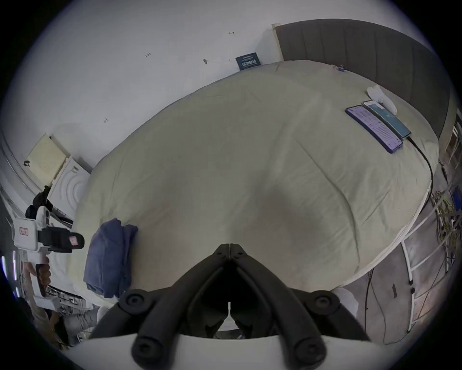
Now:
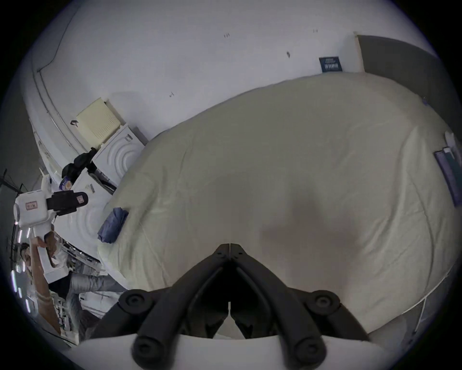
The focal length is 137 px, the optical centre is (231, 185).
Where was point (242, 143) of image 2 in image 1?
[150, 157]
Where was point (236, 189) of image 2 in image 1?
[141, 196]
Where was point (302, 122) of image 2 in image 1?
[196, 125]
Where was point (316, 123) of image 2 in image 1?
[206, 123]
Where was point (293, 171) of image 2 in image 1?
[176, 170]
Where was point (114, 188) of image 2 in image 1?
[71, 222]
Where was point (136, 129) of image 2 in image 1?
[80, 159]
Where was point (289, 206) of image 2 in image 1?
[169, 199]
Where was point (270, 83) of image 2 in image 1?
[191, 91]
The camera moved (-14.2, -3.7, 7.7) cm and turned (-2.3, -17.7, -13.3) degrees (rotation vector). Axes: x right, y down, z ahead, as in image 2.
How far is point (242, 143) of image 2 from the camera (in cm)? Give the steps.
In image 1: (150, 157)
Lens distortion: too large to triangulate
Depth by eye ≈ 38.8 cm
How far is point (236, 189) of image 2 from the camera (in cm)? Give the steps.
In image 1: (141, 196)
Lens distortion: too large to triangulate
Depth by eye ≈ 29.0 cm
